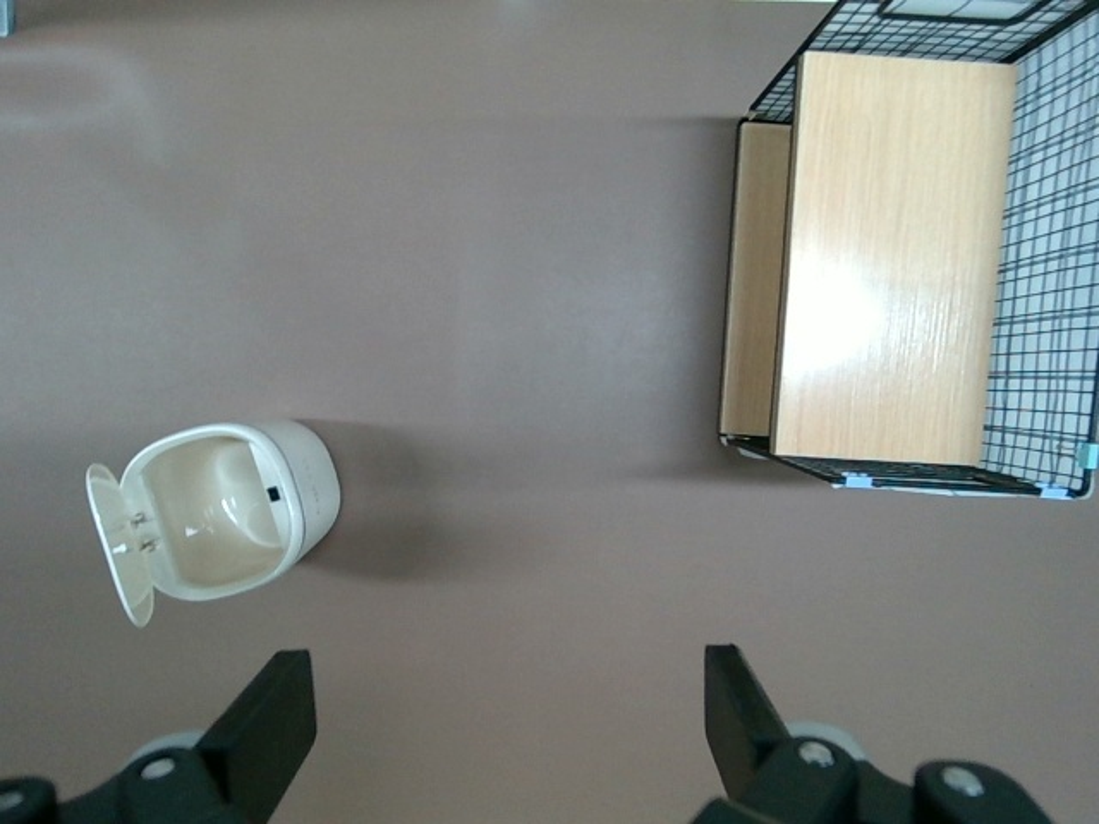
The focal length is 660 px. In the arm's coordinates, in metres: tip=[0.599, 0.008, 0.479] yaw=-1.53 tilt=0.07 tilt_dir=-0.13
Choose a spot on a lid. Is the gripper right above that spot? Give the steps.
Lid: pixel (127, 562)
Spot straight below the gripper: (544, 439)
Offset right in the image ≈ -0.262 m
Offset up in the image ≈ -0.051 m
Image right, in the arm's axes = (cos(yaw), sin(yaw)) = (cos(-1.53), sin(-1.53)) = (0.041, -0.999)
Image up, in the arm's axes = (-sin(yaw), cos(yaw)) = (0.999, 0.041)
Move = offset right × image right + offset up × image up = -0.262 × (0.041, -0.999) + (-0.051) × (0.999, 0.041) = (-0.062, 0.260) m
Target = tip + move = (0.599, 0.008) + (-0.062, 0.260) = (0.537, 0.268) m
Length of the move = √((-0.062)² + 0.260²) = 0.267 m
Lined up (within 0.02 m)? 0.267 ≥ 0.02, so no
